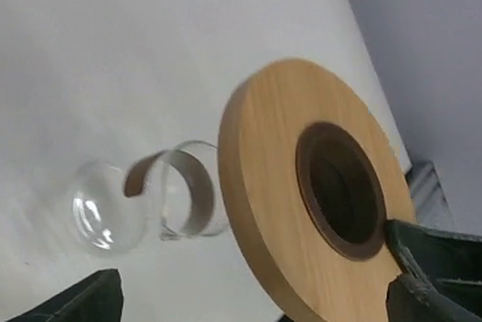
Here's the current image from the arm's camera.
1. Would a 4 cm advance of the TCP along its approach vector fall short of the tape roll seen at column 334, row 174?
Yes.
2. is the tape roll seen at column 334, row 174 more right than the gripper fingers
Yes.
